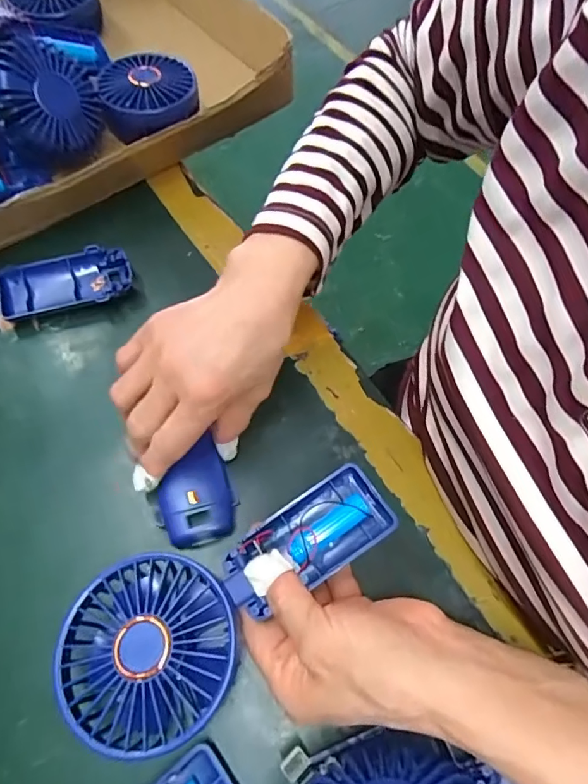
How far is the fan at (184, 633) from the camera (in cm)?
25.7
